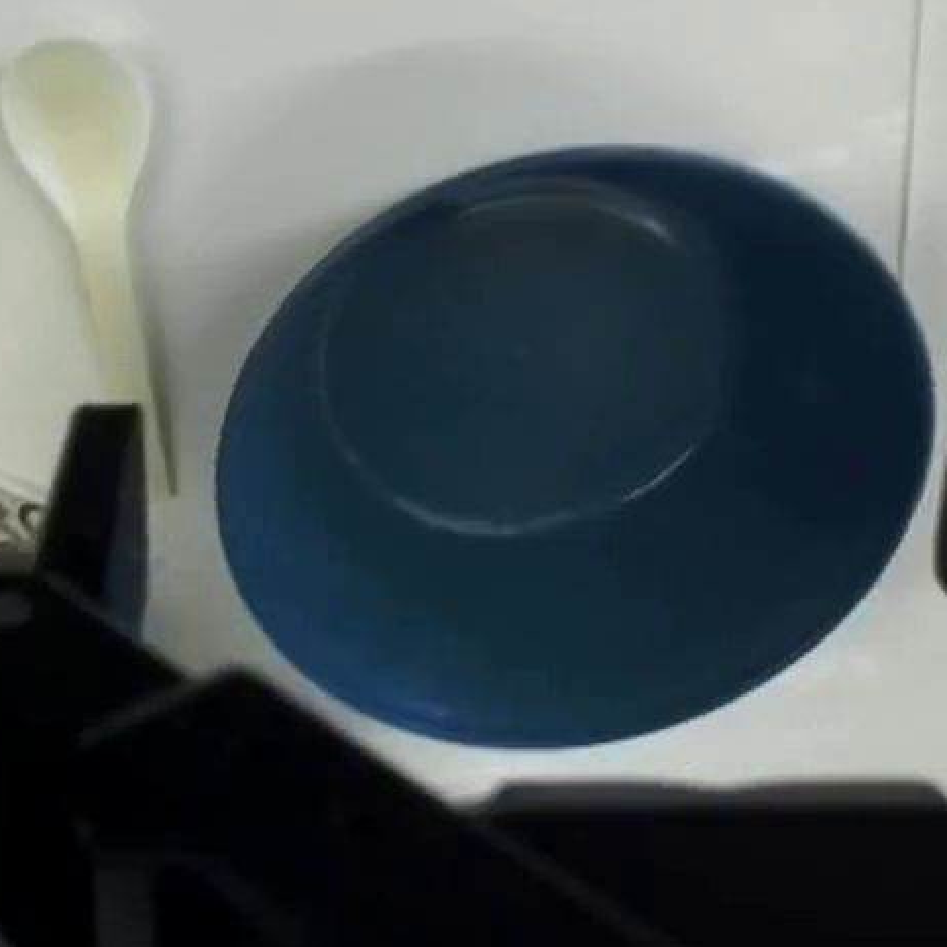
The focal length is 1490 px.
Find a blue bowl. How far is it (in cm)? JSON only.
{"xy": [575, 447], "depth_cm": 43.2}
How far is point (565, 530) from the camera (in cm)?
44.0
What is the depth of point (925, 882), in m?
0.088
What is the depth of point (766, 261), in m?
0.383
